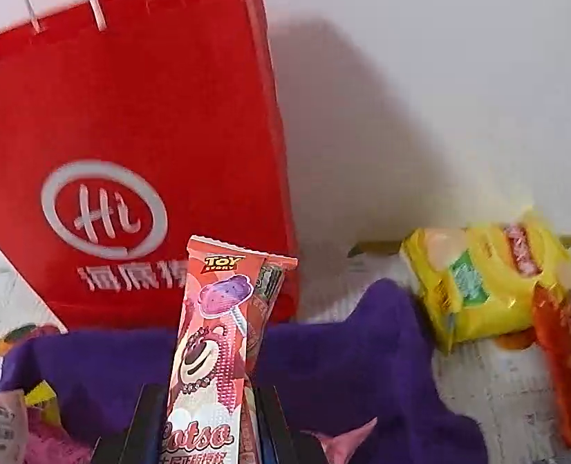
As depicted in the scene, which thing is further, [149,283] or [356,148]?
[356,148]

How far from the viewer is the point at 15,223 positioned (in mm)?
254

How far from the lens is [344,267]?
0.41 meters

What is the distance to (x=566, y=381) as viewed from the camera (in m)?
0.25

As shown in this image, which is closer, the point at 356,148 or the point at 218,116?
the point at 218,116

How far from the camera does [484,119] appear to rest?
0.35 m

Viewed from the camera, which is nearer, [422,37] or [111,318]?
[422,37]

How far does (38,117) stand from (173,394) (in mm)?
181

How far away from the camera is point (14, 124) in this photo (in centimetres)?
19.9

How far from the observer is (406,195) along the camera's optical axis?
40.3 cm

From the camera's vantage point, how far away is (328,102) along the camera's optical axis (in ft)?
1.14

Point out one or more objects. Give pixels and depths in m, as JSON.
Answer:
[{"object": "long pink snack packet", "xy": [211, 406], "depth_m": 0.089}, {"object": "yellow chip bag", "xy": [484, 275], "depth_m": 0.320}]

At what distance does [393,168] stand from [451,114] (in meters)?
0.08

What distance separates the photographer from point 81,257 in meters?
0.28

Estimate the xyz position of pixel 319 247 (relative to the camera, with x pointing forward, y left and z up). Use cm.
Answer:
(43.0, -3.5, -1.6)

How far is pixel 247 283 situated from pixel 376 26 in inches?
10.82

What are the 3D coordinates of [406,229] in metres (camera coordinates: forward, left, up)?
(0.427, -0.125, 0.004)

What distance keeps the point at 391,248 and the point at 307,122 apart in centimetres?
15.3
